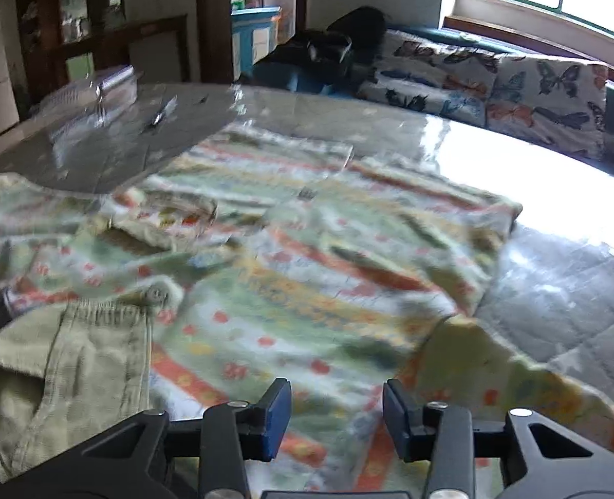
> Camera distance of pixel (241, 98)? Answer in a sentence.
The depth at pixel (241, 98) is 59.0 centimetres.
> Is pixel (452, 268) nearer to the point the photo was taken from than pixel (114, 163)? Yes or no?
yes
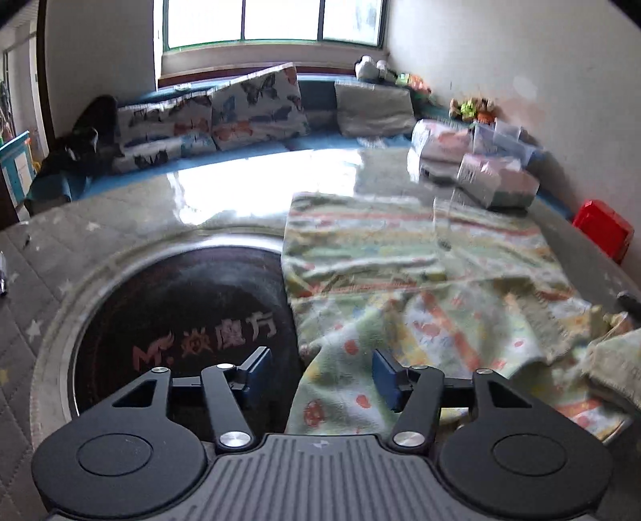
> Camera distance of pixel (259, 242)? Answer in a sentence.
The depth at pixel (259, 242) is 29.3 centimetres.
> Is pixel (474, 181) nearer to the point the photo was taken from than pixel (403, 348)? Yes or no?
no
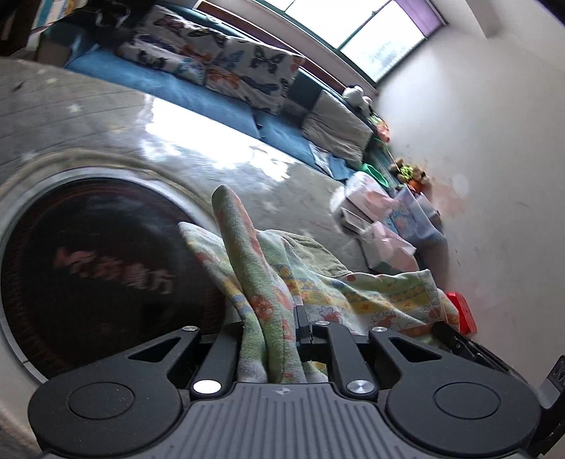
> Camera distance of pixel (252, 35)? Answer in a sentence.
The depth at pixel (252, 35) is 151.8 centimetres.
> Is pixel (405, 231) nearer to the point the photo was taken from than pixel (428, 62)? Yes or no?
yes
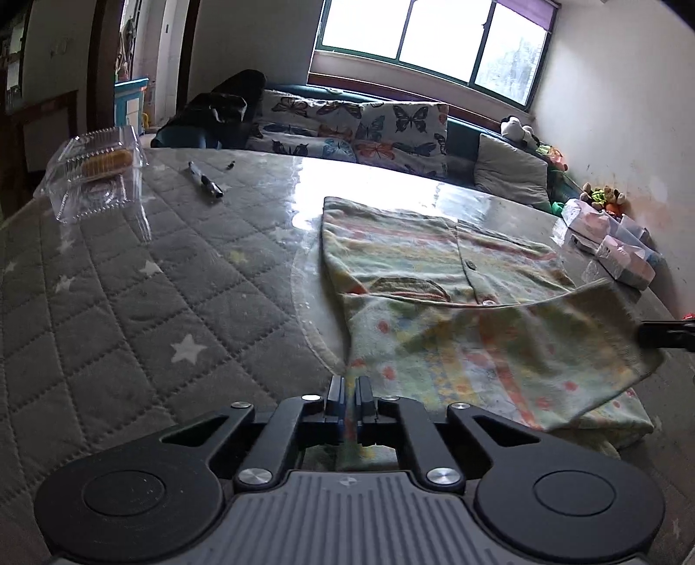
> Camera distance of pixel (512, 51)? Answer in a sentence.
The depth at pixel (512, 51) is 201.7 centimetres.
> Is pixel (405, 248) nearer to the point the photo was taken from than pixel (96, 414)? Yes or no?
no
